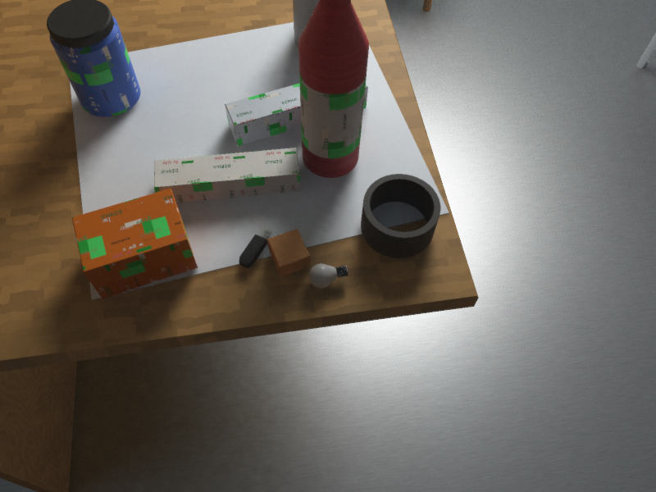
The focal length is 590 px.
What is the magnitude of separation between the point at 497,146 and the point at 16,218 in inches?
55.35

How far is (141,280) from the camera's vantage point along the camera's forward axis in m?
0.677

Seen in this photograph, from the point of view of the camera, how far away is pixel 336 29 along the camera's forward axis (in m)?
0.590

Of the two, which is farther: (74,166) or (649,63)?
(649,63)

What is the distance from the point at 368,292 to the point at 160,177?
291mm

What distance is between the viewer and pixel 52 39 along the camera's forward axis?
72.7 cm

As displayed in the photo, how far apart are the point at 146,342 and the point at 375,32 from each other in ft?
1.920

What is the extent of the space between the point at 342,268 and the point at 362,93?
202 mm

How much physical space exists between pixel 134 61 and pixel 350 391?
0.873 meters

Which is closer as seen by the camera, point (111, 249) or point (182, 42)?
point (111, 249)

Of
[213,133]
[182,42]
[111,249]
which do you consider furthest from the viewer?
[182,42]

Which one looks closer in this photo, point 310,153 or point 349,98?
point 349,98

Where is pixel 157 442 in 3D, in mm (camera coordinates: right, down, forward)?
(-383, 442, 1324)

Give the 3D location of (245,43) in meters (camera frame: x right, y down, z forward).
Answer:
(-0.126, -0.311, 0.902)

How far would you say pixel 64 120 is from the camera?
0.819 m

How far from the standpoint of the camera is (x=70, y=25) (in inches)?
28.19

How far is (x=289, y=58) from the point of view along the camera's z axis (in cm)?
88.6

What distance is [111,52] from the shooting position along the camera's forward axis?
740mm

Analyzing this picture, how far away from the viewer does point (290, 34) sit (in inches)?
36.00

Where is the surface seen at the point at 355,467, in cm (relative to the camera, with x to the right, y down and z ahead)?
(6.1, 49.1, 130.3)

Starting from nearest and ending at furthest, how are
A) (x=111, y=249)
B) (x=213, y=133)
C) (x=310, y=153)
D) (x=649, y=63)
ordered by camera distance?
(x=111, y=249)
(x=310, y=153)
(x=213, y=133)
(x=649, y=63)

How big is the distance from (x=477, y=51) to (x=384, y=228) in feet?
5.014

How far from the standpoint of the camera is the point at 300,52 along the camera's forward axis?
24.64 inches
